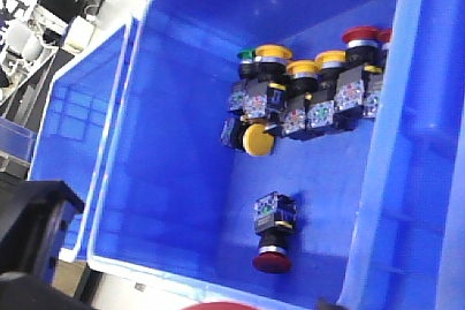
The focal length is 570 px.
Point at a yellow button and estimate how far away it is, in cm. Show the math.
Position in the image: (257, 141)
Edges: (254, 154), (263, 126)
Apparent span = √((263 - 254)² + (154 - 126)²) = 29 px
Real span ≈ 3.4 cm
Distance from the camera = focal length × real span / apparent span = 570 × 3.4 / 29 = 66.8 cm
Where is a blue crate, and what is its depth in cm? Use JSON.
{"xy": [81, 113], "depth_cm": 109.8}
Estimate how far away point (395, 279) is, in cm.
28.0
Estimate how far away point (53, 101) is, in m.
1.08
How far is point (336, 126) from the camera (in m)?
0.55
